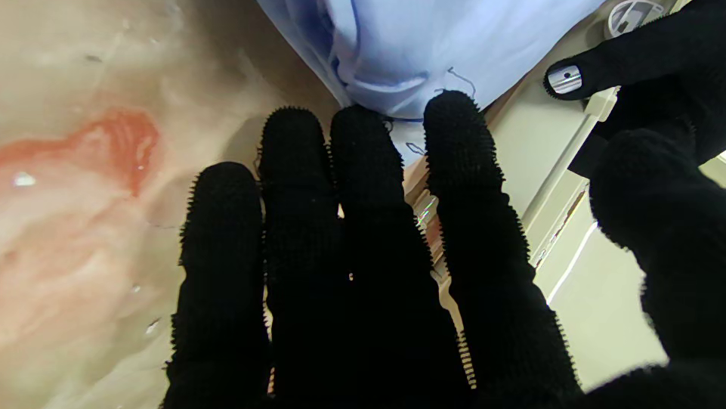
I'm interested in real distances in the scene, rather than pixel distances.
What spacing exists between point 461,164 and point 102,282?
4.15 inches

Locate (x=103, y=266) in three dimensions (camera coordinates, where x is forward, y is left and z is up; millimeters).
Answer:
(124, 71, -17)

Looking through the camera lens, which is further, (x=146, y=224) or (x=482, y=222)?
(x=146, y=224)

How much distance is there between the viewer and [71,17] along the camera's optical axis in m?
0.09

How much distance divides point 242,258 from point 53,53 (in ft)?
0.18

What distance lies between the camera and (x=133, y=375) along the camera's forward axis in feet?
0.51

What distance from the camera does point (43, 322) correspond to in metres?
0.12

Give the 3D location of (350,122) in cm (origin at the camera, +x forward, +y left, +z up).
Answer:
(11.0, 0.3, 2.2)

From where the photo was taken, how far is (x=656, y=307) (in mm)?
68

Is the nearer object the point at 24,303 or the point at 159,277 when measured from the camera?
the point at 24,303

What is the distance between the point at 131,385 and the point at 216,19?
12.9cm

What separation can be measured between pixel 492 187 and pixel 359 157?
0.03 m

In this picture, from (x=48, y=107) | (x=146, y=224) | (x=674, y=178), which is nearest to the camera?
(x=674, y=178)

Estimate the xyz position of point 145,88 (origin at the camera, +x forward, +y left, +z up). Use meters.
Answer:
(0.105, 0.052, 0.028)

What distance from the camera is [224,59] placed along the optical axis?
0.12 metres

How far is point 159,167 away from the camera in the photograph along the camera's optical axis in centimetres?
12.0

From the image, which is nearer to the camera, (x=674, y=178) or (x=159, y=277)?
(x=674, y=178)

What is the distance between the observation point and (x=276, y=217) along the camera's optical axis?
0.327 ft

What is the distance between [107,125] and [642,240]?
0.390 feet

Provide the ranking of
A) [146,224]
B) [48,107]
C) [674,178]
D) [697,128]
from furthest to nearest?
[697,128] → [146,224] → [48,107] → [674,178]

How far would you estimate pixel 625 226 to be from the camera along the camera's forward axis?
75 mm

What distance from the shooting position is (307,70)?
14.3 centimetres

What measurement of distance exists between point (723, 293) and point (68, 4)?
12.7 cm
